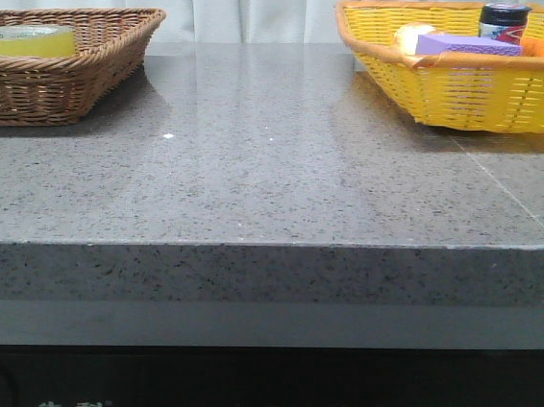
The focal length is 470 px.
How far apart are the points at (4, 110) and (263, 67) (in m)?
0.527
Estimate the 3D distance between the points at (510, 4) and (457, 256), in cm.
76.5
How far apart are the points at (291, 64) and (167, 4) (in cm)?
24.1
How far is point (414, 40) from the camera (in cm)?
58.1
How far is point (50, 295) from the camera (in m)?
0.266
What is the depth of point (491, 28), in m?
0.531
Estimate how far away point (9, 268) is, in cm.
25.9
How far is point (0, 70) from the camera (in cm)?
35.7
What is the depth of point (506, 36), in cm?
52.7
